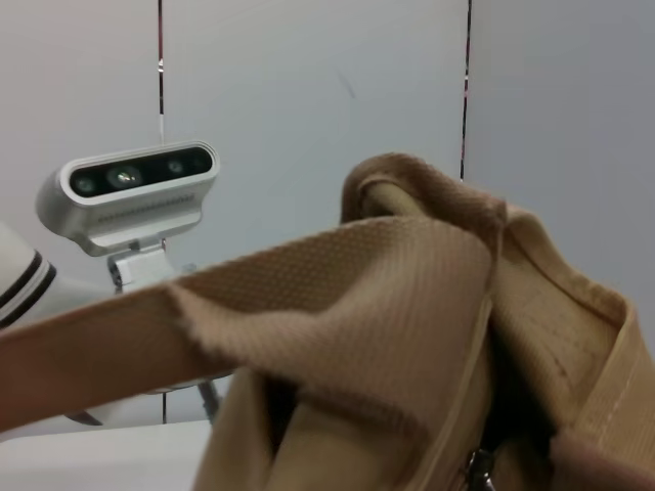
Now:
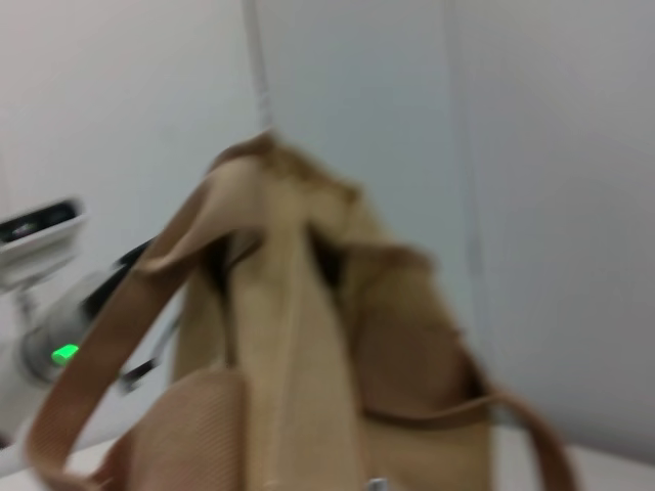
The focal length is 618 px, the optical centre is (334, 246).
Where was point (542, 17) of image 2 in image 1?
out of view
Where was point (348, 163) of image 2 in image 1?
[582, 157]
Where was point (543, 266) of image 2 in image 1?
out of view
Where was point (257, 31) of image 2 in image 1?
out of view
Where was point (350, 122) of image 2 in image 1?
[598, 104]
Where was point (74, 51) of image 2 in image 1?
out of view
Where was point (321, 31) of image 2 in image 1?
out of view
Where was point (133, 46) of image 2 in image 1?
out of view
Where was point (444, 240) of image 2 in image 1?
out of view
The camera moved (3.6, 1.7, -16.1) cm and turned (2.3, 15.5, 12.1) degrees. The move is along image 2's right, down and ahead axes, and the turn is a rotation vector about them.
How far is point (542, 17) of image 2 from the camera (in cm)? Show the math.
Match in image 1: out of view, so can't triangulate
Depth ≈ 63.8 cm
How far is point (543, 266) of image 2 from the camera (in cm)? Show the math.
Match in image 1: out of view, so can't triangulate
Depth ≈ 69.5 cm
